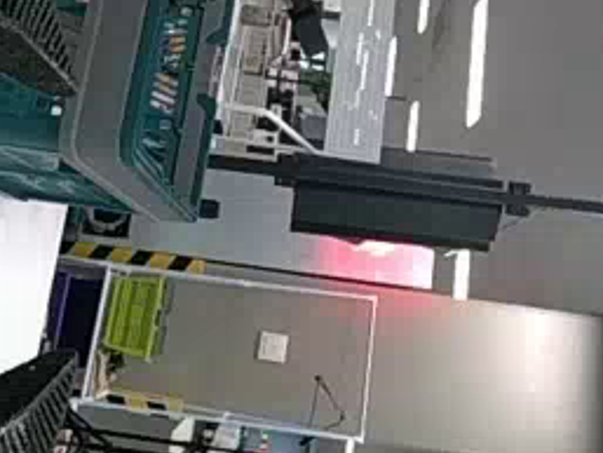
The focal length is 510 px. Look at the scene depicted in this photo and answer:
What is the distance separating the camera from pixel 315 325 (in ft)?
7.754

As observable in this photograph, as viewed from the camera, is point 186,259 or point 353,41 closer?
point 353,41

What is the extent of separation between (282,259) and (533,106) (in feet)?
7.512

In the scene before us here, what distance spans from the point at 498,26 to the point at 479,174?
334.4 cm

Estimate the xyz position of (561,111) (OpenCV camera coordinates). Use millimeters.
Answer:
(1607, -713, 3201)

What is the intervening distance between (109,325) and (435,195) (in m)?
1.354

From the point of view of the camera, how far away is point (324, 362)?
91.79 inches

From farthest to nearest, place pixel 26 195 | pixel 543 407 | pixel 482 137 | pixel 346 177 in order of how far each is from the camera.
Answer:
pixel 482 137 > pixel 543 407 > pixel 346 177 > pixel 26 195

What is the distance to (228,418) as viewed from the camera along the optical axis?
85.14 inches

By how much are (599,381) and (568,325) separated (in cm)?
27.5

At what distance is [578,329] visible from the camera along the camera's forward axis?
94.80 inches

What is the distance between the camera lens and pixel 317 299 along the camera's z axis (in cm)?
238.8

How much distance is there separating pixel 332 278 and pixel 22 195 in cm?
187.9

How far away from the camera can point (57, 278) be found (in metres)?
1.814

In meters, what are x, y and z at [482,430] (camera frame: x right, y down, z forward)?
(0.801, 0.909, 2.303)

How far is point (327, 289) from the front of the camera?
2.412m

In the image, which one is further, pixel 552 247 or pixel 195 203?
pixel 552 247

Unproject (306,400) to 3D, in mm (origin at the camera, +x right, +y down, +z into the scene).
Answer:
(18, 780, 2296)

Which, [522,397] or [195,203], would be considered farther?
[522,397]

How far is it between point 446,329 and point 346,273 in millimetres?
527

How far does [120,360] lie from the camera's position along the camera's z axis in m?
2.078

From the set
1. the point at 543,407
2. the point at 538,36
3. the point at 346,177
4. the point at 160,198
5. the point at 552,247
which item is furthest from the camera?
the point at 538,36

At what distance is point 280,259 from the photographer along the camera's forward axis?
2.448m
